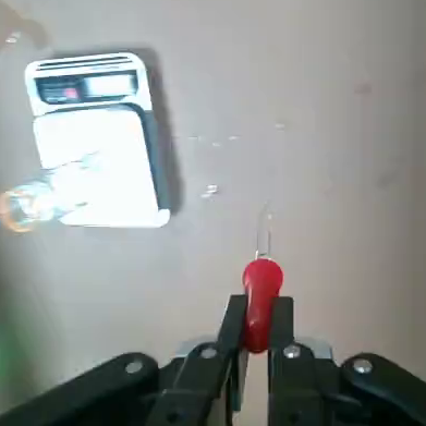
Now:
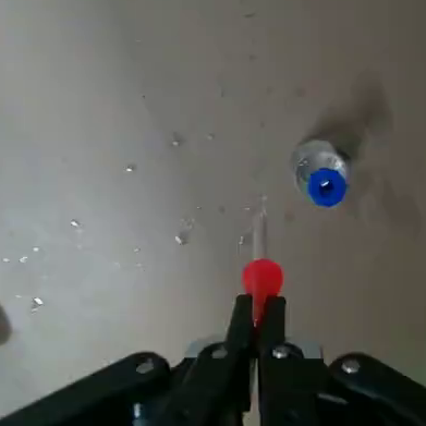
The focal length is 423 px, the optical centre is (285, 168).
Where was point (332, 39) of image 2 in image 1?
out of view
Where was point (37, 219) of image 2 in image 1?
[251, 107]
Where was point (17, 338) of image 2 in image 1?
[187, 213]
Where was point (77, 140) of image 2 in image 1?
[325, 40]
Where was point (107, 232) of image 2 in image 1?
[311, 145]
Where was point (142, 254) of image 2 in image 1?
[335, 179]
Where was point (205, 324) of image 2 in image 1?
[364, 273]
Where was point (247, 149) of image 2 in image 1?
out of view
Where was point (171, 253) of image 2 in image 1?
[365, 190]
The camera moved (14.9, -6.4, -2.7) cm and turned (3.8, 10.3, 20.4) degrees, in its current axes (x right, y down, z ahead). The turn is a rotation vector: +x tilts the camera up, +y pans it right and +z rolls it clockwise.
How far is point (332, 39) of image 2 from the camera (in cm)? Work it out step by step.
Same point in image 1: out of view, so can't triangulate
Depth: about 45.2 cm
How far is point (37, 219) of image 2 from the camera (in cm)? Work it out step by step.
Same point in image 1: (251, 107)
Lens distortion: small
Corrected for the turn = (251, 107) rotated by (-3.8, -10.3, -20.4) degrees = (160, 163)
Disparity in x = 160 - 37 = 123 px
Pixels from centre = 160 - 285 = -125 px
Depth = (focal length * move right - pixels from centre * move ahead) / disparity = (423 * 14.9 - (-125) * (-2.7)) / 123 = (6302.7 - 337.5) / 123 = 5965.2 / 123 = 48.5 cm
